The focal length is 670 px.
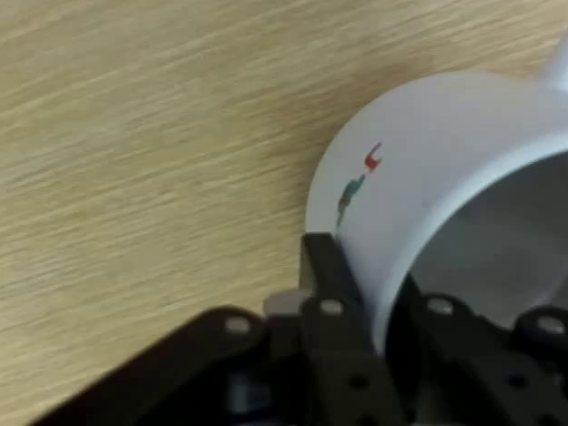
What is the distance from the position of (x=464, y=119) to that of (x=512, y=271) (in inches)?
4.15

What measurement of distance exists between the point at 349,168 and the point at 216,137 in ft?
0.20

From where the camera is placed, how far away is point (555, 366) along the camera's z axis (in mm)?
119

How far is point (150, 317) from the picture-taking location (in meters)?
0.25

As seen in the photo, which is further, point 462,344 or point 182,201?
point 182,201

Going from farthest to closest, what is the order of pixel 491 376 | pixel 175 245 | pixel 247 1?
pixel 175 245
pixel 247 1
pixel 491 376

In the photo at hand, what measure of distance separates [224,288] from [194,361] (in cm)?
14.2

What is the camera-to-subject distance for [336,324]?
4.84 inches

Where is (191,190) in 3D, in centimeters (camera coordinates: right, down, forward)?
(-3.4, -0.8, 24.0)

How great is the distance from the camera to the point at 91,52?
0.742ft

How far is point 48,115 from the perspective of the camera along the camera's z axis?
0.761 feet

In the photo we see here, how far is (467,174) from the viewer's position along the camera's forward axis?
13.2 centimetres

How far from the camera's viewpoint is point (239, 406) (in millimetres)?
120

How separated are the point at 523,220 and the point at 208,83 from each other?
0.12 metres

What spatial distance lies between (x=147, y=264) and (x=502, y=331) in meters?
0.15

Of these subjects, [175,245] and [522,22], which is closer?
[522,22]

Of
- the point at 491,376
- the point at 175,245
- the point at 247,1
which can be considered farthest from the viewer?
the point at 175,245

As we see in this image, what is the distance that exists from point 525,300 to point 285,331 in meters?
0.15

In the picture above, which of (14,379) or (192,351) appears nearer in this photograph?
(192,351)

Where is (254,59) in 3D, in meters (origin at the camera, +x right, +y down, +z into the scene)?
(-0.010, -0.052, 0.227)

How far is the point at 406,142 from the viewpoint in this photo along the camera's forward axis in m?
0.17

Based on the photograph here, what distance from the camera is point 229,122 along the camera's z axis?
0.765 feet

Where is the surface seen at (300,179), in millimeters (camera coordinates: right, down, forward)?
(6, -12, 239)
